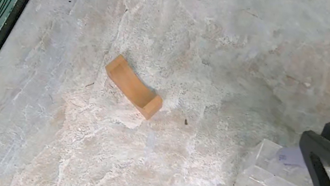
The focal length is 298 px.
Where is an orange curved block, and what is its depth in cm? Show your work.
Pixel: (133, 87)
Opposite edges: (112, 61), (156, 112)
Apparent span = sqrt((156 - 112)^2 + (112 - 61)^2) = 67 px
Actual span: about 7.9 cm
Distance from the camera = focal length * actual span / apparent span = 298 * 7.9 / 67 = 35.1 cm
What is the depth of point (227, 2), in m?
0.43
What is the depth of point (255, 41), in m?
0.41
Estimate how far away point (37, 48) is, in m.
0.38
